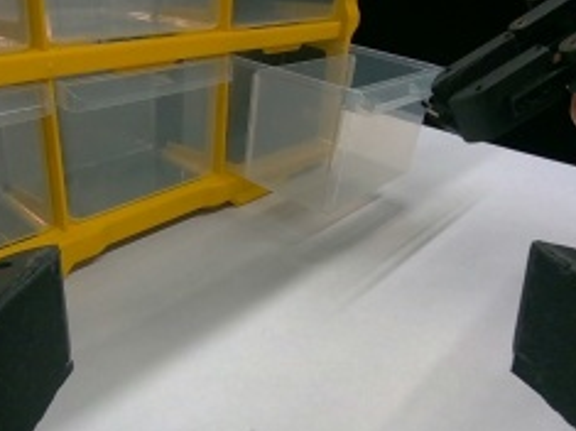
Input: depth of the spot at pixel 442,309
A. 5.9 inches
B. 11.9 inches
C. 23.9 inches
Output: B. 11.9 inches
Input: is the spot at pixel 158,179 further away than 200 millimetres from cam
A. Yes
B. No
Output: A. Yes
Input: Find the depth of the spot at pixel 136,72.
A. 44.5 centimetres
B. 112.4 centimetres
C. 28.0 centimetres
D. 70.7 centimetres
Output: C. 28.0 centimetres
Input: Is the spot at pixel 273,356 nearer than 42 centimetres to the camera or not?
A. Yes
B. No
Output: A. Yes
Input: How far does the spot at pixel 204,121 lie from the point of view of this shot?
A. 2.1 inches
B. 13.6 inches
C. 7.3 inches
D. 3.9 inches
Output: B. 13.6 inches
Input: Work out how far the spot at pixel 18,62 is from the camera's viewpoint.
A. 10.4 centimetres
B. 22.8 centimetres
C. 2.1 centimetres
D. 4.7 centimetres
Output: B. 22.8 centimetres
